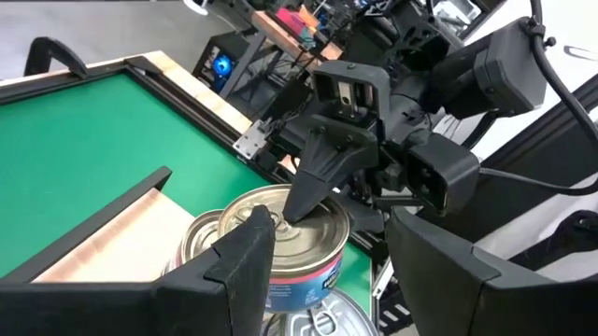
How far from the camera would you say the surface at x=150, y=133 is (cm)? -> 60.4 cm
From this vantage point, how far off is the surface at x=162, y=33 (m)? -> 2.699 m
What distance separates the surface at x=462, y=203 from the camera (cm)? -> 23.8 cm
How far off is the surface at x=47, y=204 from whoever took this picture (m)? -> 0.398 m
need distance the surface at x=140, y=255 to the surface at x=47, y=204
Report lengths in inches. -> 9.2 in
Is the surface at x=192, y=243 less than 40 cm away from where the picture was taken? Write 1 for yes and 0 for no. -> 1
